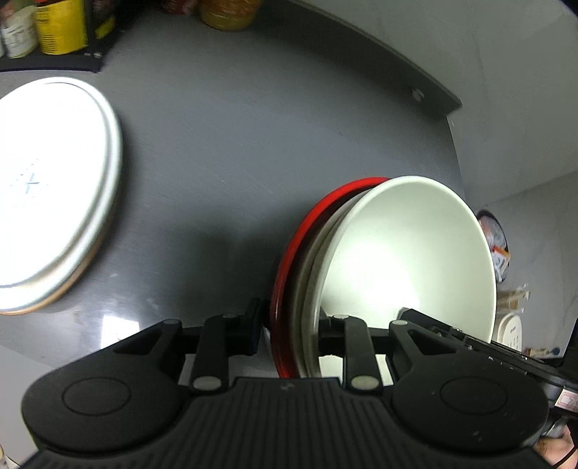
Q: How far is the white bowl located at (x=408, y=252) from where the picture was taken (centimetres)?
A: Around 18.6 centimetres
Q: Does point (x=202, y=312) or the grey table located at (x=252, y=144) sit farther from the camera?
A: The grey table located at (x=252, y=144)
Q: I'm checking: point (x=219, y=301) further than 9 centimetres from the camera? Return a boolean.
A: True
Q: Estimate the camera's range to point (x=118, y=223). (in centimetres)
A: Around 18.6 centimetres
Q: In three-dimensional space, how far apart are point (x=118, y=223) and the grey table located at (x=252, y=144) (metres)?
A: Around 0.145 metres
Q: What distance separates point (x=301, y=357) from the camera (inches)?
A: Around 4.4 inches
